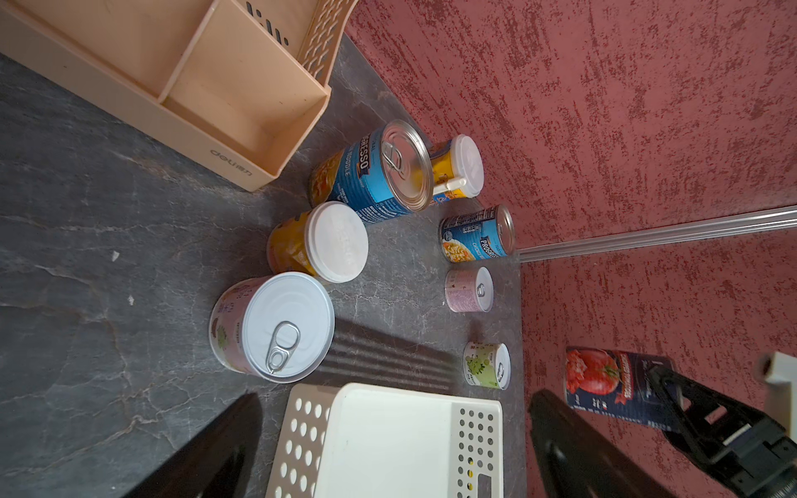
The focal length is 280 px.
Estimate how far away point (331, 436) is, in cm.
19.7
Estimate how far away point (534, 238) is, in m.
0.887
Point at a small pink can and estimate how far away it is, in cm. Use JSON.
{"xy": [469, 284], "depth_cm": 48.8}
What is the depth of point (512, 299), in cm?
80.3
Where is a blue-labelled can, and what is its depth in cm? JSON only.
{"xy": [477, 235], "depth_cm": 47.8}
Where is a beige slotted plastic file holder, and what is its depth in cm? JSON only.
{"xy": [397, 443], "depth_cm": 35.9}
